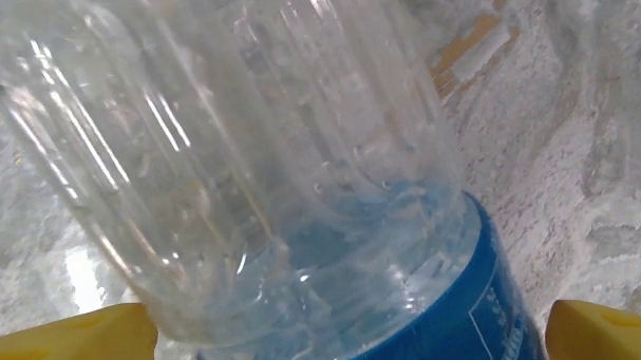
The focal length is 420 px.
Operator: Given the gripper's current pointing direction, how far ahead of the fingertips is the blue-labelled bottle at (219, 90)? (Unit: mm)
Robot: 34
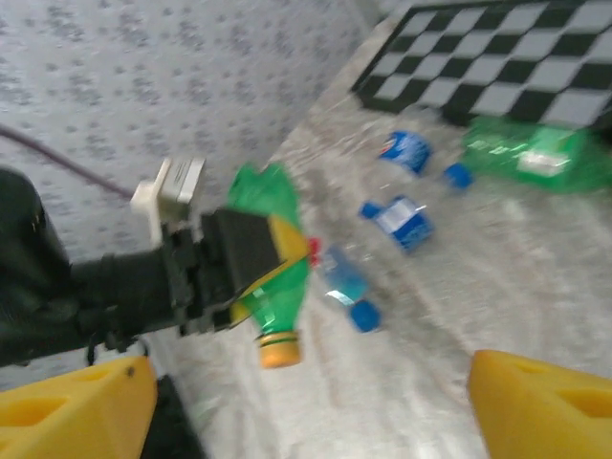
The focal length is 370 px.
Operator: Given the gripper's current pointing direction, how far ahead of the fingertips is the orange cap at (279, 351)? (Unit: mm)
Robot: 125
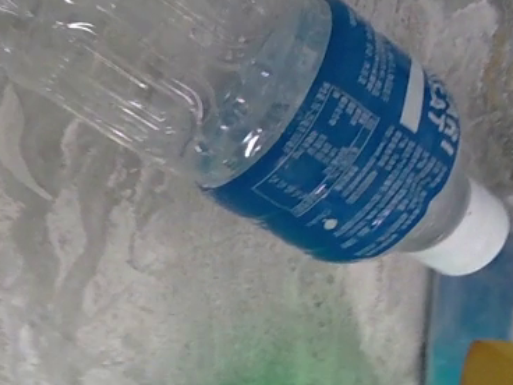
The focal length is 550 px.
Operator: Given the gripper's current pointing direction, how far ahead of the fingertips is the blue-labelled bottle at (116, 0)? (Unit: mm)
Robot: 109
